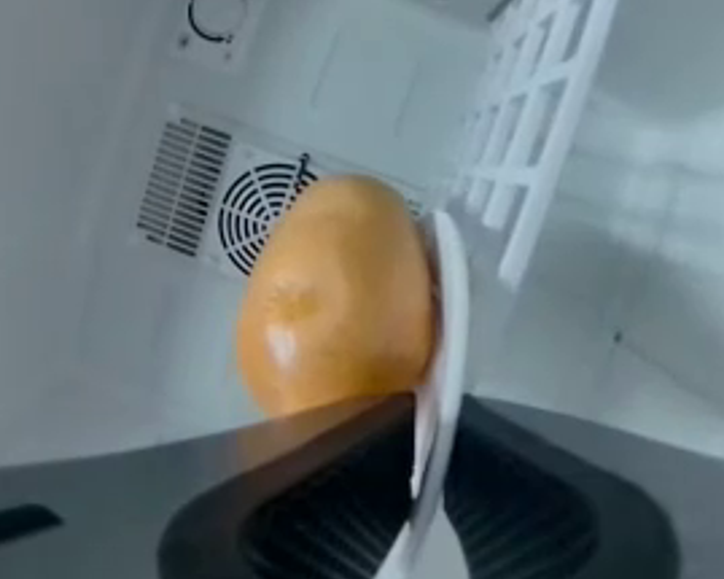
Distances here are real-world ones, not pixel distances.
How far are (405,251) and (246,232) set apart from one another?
0.182 metres

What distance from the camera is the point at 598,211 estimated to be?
0.914 ft

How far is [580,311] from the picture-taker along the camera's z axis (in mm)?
299

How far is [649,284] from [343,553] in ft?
0.899

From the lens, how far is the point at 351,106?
9.85 inches

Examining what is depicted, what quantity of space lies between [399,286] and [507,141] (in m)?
0.073

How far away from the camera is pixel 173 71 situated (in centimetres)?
23.9

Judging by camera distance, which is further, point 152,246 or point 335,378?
point 152,246

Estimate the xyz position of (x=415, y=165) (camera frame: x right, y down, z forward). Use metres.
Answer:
(0.036, -0.083, 0.264)

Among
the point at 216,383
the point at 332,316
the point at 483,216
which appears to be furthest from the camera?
the point at 216,383

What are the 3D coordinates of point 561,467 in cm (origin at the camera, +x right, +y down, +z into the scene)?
(3.5, 3.4, 6.9)

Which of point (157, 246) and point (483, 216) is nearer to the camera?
point (483, 216)

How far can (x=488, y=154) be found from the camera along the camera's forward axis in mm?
159

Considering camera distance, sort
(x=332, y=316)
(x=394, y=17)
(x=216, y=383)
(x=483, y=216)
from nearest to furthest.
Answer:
(x=332, y=316), (x=483, y=216), (x=394, y=17), (x=216, y=383)

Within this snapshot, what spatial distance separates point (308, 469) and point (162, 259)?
0.811 feet

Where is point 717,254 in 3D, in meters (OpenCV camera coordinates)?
(0.215, -0.010, 0.194)

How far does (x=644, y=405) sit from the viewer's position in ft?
0.775

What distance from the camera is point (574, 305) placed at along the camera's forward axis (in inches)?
11.74

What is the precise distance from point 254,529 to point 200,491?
11 millimetres

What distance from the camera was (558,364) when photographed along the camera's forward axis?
12.25 inches

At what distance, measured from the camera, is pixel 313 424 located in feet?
0.320

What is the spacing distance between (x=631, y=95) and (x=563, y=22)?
0.603ft

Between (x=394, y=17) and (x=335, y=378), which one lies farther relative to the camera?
(x=394, y=17)
